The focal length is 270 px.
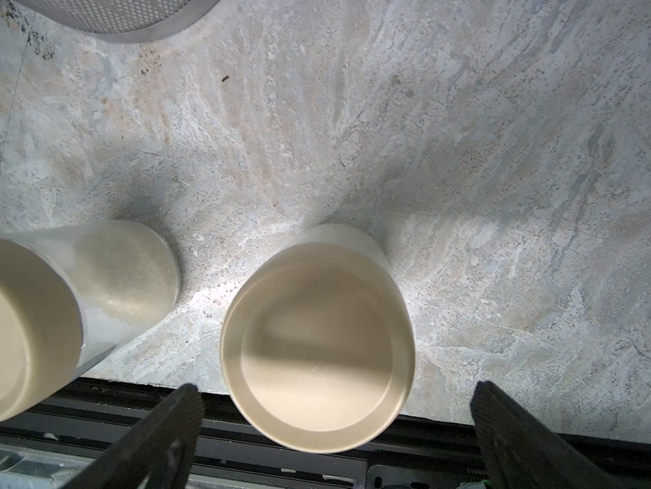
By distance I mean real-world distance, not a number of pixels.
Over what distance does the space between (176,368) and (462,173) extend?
28.8 centimetres

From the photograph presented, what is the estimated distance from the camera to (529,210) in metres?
0.204

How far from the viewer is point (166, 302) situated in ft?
0.704

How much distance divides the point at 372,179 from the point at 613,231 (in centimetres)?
18.5

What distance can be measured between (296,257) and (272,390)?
0.053m

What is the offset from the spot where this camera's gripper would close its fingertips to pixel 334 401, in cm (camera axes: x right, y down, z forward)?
(0.1, 1.0, 1.8)

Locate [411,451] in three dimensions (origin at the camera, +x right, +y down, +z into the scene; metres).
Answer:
(0.075, 0.166, 0.237)

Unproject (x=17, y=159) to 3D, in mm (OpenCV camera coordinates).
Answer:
(-256, -66, 234)

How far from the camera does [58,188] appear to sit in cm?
23.5

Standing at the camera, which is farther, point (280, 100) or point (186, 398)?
point (280, 100)

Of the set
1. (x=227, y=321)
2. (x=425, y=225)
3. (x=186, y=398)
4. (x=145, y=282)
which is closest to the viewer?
(x=186, y=398)

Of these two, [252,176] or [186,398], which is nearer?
[186,398]

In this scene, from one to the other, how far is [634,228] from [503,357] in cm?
13.2

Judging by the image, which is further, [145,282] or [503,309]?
[503,309]

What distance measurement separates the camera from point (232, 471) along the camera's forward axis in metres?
0.254

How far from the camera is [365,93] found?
0.656 ft

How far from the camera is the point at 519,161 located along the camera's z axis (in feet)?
0.652

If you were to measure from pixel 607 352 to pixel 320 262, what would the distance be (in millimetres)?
262

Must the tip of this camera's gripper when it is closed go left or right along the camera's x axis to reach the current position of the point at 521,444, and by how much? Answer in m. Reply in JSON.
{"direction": "right", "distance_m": 0.049}

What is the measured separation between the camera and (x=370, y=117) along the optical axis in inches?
7.98

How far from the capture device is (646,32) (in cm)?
17.7

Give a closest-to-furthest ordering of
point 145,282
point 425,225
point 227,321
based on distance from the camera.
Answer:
1. point 227,321
2. point 145,282
3. point 425,225

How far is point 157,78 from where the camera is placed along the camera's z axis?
0.212 m

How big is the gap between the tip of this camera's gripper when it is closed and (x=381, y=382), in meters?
0.025

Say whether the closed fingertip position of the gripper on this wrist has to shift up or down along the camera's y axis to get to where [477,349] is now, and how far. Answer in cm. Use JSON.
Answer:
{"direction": "down", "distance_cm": 3.0}

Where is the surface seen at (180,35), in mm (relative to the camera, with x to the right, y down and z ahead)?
(-108, -145, 204)
